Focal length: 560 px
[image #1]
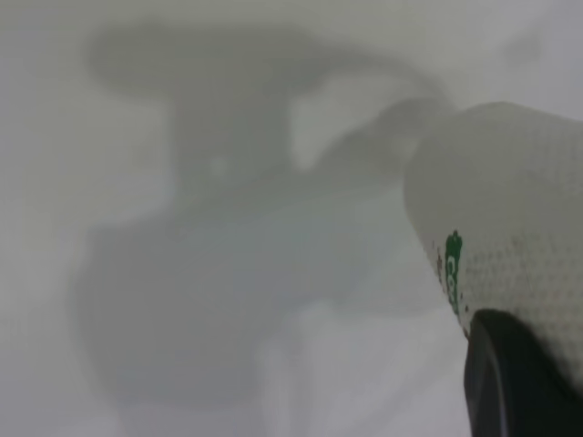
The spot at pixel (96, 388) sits 27.0 centimeters from the camera.
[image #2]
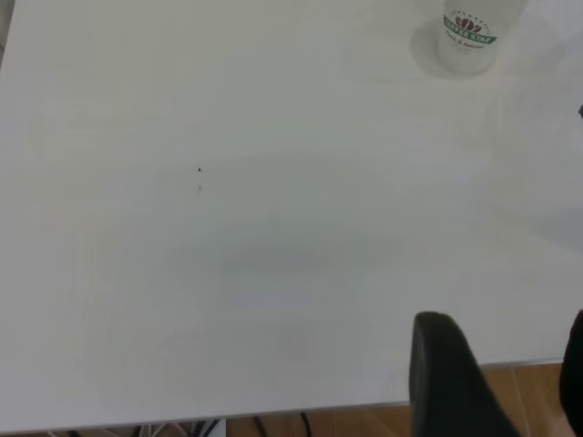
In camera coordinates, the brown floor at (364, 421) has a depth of 137.3 centimeters.
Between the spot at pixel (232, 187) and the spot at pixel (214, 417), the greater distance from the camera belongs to the spot at pixel (232, 187).
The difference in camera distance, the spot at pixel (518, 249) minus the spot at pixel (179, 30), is -11.9 centimeters.
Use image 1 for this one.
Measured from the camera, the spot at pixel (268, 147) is 25.8 centimeters away.
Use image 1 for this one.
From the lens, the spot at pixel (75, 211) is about 25.4 centimeters away.
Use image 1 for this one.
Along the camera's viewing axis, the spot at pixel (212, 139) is 25.5 centimeters out.
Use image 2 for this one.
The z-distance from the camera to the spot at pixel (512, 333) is 48.0 centimeters.
